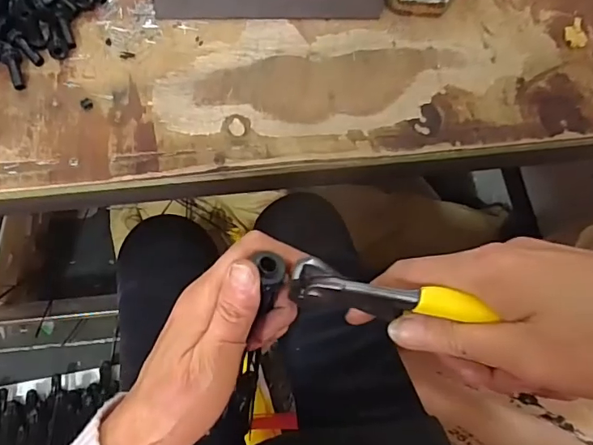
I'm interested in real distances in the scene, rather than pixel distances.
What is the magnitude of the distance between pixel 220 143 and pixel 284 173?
0.064 metres

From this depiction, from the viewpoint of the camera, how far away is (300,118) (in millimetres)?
446

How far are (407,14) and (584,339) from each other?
0.391 meters

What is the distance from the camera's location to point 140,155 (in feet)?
1.362

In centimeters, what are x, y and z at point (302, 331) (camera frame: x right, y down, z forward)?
(0.4, 10.7, 47.3)

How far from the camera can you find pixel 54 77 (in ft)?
1.419

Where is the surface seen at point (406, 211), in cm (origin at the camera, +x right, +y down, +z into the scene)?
(23.7, -2.1, 111.3)

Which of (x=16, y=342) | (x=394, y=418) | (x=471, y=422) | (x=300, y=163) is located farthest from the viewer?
(x=16, y=342)

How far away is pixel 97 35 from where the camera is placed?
453mm

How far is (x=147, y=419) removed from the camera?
23.2cm

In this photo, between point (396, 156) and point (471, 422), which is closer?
point (396, 156)

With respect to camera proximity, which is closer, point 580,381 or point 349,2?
point 580,381

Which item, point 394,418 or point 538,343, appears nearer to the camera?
point 538,343

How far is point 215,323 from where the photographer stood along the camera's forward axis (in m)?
0.238

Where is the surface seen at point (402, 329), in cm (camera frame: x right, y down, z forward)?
(4.9, 5.2, 23.8)

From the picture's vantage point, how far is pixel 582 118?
46.2 cm

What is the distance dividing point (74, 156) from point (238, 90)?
0.159 meters

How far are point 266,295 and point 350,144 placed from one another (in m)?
0.207

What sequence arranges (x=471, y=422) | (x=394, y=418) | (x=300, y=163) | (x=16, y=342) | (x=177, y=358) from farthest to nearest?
(x=16, y=342)
(x=471, y=422)
(x=394, y=418)
(x=300, y=163)
(x=177, y=358)

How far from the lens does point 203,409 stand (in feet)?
0.763

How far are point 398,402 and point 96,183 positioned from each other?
0.348 metres

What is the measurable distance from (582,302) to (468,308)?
0.138ft

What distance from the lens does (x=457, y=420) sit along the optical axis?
932 millimetres
